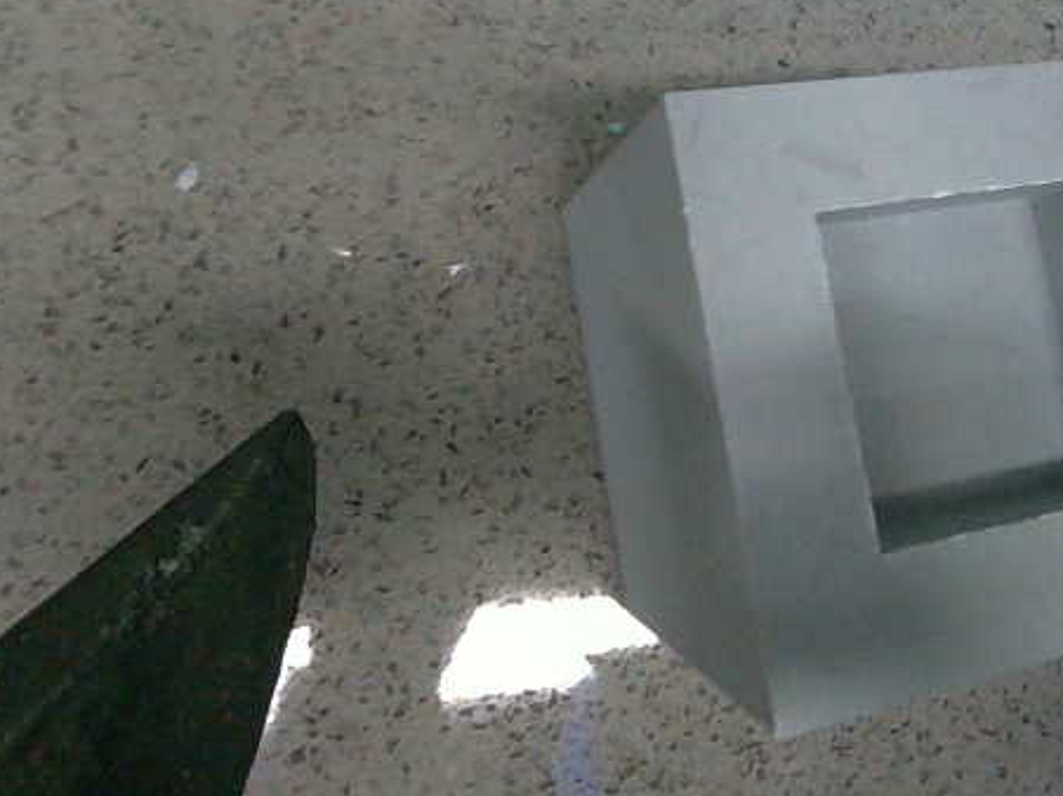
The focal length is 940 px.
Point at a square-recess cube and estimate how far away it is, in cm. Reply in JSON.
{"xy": [873, 300], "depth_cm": 15.3}
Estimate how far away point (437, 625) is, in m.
0.19
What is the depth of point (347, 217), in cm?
19.9
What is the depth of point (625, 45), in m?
0.22
